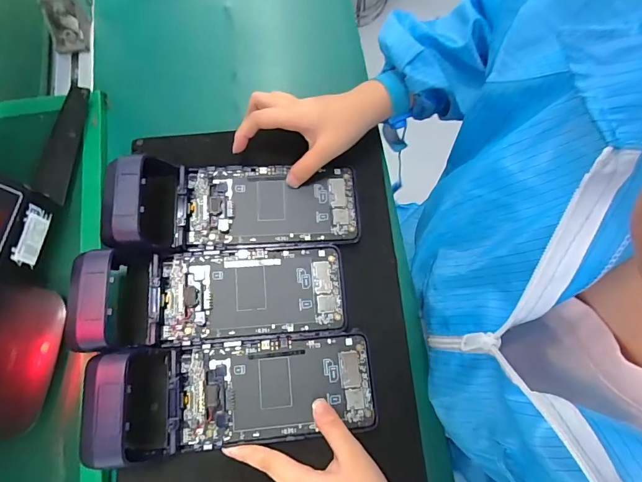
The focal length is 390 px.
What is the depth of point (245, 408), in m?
0.30
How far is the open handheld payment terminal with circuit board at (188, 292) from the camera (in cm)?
32.8
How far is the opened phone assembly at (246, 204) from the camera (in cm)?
36.1
